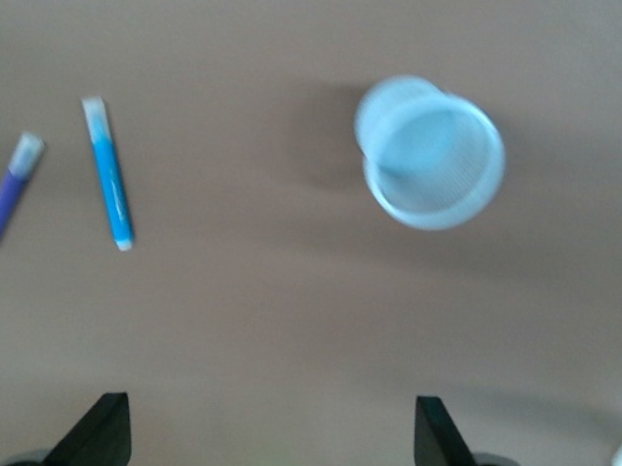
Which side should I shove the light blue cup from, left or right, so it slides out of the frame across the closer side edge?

Left

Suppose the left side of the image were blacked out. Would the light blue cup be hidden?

No

